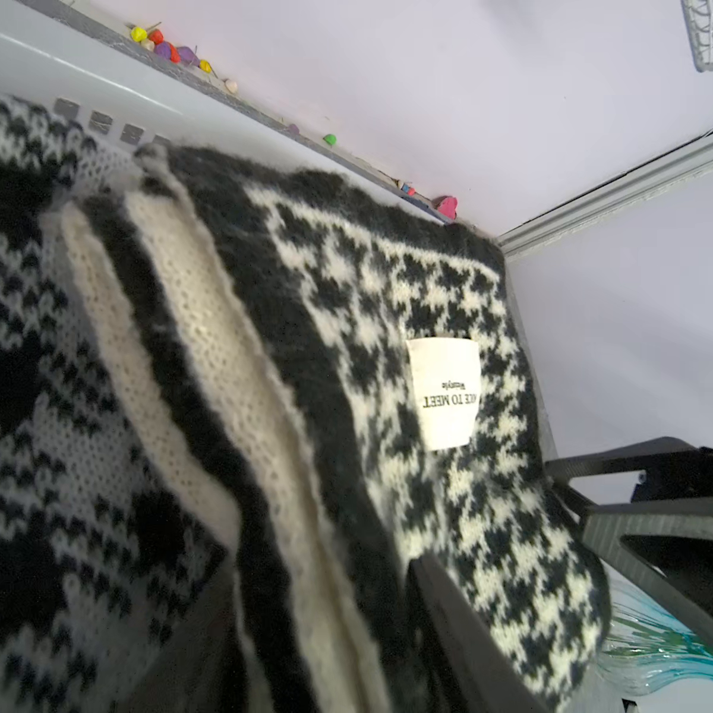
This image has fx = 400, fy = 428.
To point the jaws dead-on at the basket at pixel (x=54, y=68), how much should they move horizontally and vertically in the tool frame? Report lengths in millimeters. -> The sideways and vertical offset from the gripper's axis to the basket at pixel (x=54, y=68) is 78 mm to the left and 105 mm up.
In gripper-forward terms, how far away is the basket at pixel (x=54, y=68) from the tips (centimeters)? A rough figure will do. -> The along-axis distance from the fingertips to the basket at pixel (x=54, y=68) works out to 8 cm.
